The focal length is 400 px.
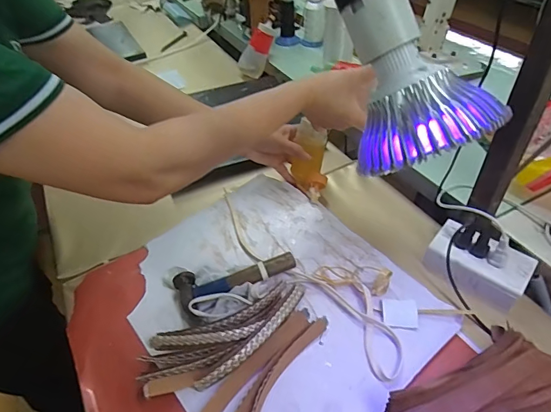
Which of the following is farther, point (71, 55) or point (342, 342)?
point (71, 55)

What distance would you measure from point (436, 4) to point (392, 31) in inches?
32.35

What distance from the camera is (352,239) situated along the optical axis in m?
0.582

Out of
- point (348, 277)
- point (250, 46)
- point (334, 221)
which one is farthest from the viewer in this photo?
point (250, 46)

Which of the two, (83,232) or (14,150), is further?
(83,232)

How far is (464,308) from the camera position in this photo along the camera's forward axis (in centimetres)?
49.2

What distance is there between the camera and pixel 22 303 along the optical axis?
1.821 ft

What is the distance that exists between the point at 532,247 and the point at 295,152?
1.183 feet

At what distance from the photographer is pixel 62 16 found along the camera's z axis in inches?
20.75

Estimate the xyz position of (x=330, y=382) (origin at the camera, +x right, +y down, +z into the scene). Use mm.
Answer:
(61, 198, 444)

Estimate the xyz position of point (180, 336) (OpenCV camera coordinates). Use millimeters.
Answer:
(-111, 153, 462)

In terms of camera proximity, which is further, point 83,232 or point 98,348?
point 83,232

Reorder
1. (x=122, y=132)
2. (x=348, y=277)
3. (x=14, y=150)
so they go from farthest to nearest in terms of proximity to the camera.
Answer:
(x=348, y=277)
(x=122, y=132)
(x=14, y=150)

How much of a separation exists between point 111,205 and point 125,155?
14.30 inches

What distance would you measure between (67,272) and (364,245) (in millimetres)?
432

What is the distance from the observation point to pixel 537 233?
1.793 ft

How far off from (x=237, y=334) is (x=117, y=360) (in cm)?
15.3

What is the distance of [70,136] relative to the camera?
0.313 metres

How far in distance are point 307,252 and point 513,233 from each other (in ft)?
0.935

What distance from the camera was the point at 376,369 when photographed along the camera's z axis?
44.7 centimetres

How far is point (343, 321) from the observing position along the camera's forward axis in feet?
1.615

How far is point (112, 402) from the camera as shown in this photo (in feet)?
1.439

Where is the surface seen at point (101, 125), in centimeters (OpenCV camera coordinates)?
(-14.2, -6.6, 32.4)
